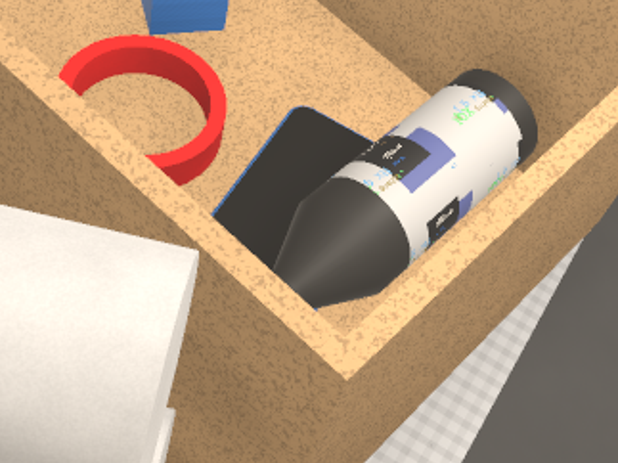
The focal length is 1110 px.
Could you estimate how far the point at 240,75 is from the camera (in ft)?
2.242

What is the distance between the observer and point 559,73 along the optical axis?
61.1cm

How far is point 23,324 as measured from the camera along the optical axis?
0.820ft

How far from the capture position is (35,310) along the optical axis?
252 mm

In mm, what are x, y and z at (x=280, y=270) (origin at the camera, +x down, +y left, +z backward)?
(20, 14, -558)

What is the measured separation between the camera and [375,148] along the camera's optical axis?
0.593 metres

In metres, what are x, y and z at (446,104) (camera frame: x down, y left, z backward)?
(-0.070, -0.076, -0.610)

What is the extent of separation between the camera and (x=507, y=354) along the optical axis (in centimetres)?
61.4

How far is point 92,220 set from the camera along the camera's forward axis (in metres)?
0.414

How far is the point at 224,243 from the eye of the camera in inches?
14.35

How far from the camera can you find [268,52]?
0.697 m
